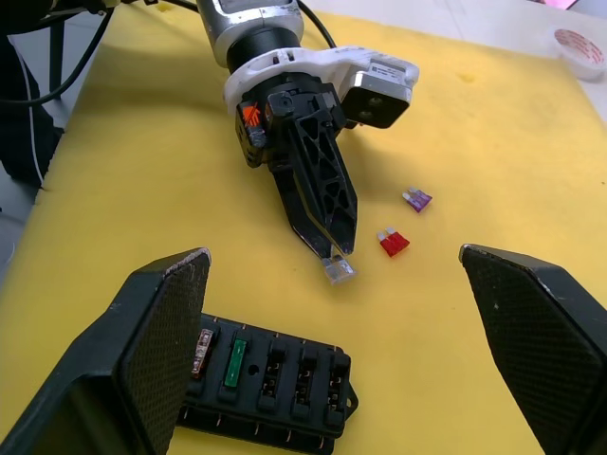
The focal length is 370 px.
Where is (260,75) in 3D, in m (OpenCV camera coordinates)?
(-0.024, -0.083, 0.209)

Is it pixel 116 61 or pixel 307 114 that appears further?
pixel 116 61

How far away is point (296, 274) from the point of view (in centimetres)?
22.6

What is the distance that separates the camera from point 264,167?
0.26 meters

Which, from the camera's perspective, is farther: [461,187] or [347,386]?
[461,187]

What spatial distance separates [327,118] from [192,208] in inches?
3.91

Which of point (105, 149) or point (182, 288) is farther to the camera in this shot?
point (105, 149)

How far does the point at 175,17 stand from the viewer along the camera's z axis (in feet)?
1.08

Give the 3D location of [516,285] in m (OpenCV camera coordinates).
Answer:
(0.045, 0.013, 0.079)

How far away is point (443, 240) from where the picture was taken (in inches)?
10.70

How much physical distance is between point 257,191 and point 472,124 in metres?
0.23

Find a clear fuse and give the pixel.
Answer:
(338, 271)

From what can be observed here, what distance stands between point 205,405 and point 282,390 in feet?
0.11

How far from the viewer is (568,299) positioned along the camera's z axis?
6.8 centimetres

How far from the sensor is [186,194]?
0.779ft

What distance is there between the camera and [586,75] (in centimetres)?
52.4

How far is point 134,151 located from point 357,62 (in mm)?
152

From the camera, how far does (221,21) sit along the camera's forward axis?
0.22 meters
